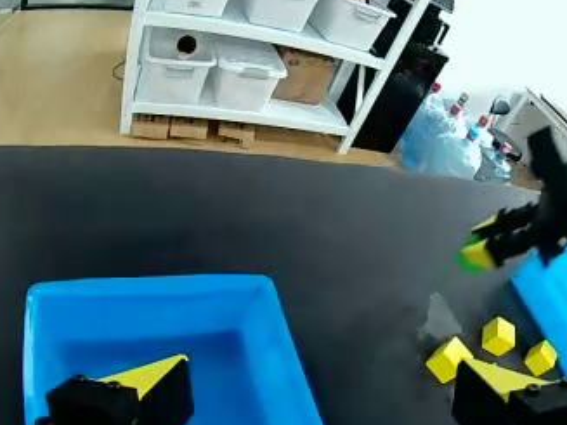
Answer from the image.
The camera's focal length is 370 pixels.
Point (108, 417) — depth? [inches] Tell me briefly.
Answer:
About 2.6 in from the camera.
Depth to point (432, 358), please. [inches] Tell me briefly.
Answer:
12.4 in.
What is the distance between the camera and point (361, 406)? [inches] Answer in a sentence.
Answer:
It's 10.8 in away.
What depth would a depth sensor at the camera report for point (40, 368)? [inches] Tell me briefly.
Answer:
Roughly 6.9 in.
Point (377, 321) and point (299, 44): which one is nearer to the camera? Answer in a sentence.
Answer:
Point (377, 321) sits closer.
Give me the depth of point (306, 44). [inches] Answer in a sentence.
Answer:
I'd estimate 54.1 in.
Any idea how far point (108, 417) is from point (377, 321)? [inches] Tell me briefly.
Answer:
Just about 12.4 in.
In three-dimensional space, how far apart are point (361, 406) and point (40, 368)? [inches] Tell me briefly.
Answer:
Best guess: 9.8 in.
